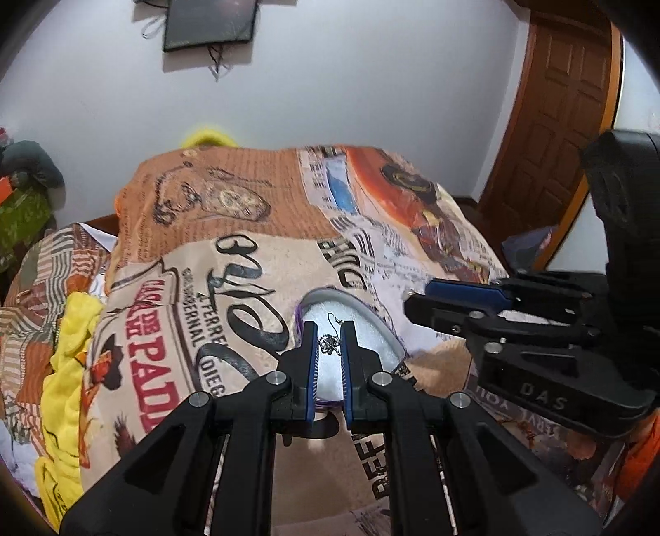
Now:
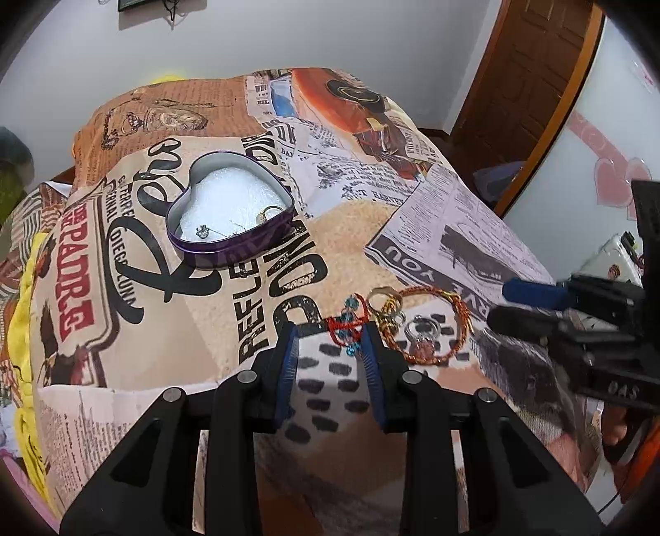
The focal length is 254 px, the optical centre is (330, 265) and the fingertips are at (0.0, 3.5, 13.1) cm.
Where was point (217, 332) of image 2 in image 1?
[343, 472]
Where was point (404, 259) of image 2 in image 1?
[487, 394]
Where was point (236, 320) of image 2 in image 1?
[360, 460]
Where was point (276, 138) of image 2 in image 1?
[359, 253]
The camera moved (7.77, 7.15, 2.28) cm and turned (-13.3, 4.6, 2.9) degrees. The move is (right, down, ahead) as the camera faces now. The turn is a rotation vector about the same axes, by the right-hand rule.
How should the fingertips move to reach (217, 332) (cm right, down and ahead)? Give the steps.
Same point in image 1: (343, 472)
Lens distortion: too large to triangulate
Estimated depth ≈ 14.9 cm
Right of the camera ≈ -7.3 cm
Down from the camera ≈ 4.3 cm
From the fingertips = (right, down, depth) − fingertips = (-7.3, 4.3, 14.9) − (0.0, 3.5, 13.1) = (-7.3, 0.8, 1.8) cm
Between the fingers? no
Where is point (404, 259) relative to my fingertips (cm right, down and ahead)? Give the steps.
Same point in image 1: (487, 394)
Lens distortion: too large to triangulate
Estimated depth ≈ 19.0 cm
Right of the camera = (x − centre x) × depth / focal length = (404 − 330) × 19.0 / 254 = 5.5 cm
Down from the camera = (y − centre y) × depth / focal length = (259 − 265) × 19.0 / 254 = -0.4 cm
From the fingertips = (right, down, depth) − fingertips = (5.5, -0.4, 19.0) − (0.0, 3.5, 13.1) = (5.5, -3.9, 5.9) cm
Between the fingers? no
